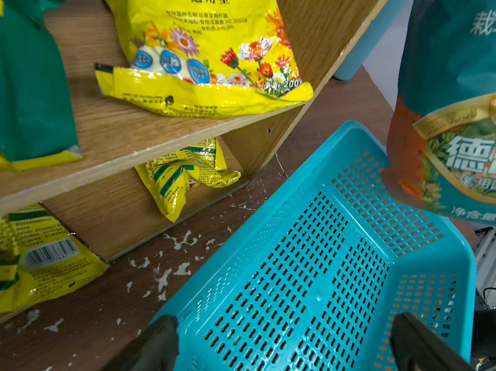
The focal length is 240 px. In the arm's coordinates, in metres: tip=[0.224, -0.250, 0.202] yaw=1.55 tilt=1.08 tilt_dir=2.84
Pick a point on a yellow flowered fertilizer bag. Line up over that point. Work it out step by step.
Yellow flowered fertilizer bag: pixel (203, 38)
Going straight down, the gripper lands at: (194, 336)
Gap right in the picture: about -0.053 m (measured in the arm's xy plane; from this camera angle, the point appears right of the landing spot)
Gap up in the picture: about 0.129 m
Picture right, in the arm's axes = (cos(yaw), sin(yaw)) = (cos(1.55), sin(1.55)) = (0.021, 1.000)
Picture up, in the arm's axes = (-sin(yaw), cos(yaw)) = (-1.000, 0.021)
Move = gap right * picture right + gap up * picture up = -0.053 * (0.021, 1.000) + 0.129 * (-1.000, 0.021) = (-0.130, -0.050) m
New position = tip + move = (0.224, -0.250) + (-0.130, -0.050) = (0.094, -0.300) m
Distance to move = sqrt((-0.130)^2 + (-0.050)^2) = 0.139 m
Lined up before moving (within 0.02 m)? 0.139 >= 0.02, so no
